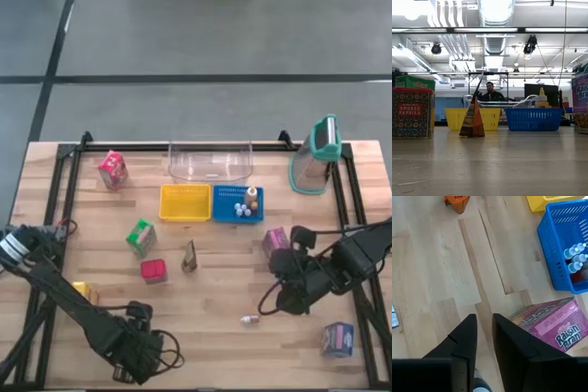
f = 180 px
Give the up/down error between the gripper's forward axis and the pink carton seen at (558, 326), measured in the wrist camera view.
Down by 40 millimetres.
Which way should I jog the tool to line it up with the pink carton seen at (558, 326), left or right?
Right.
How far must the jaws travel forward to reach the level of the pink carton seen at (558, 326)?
Approx. 62 millimetres.
